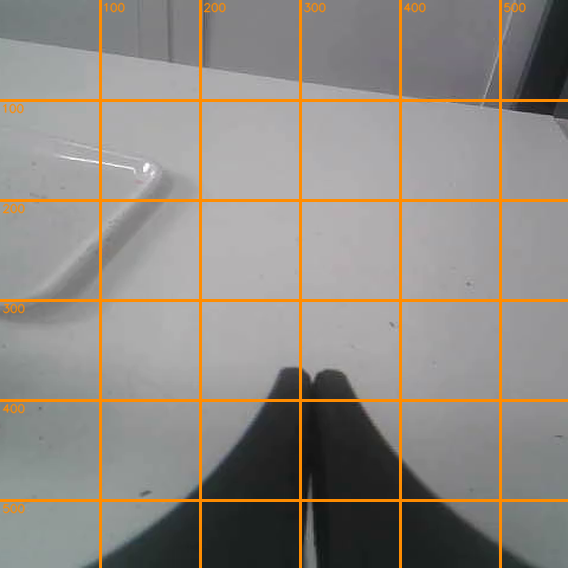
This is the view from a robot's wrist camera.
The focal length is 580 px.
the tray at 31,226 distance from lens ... 41 centimeters
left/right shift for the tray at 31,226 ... Left by 19 centimeters
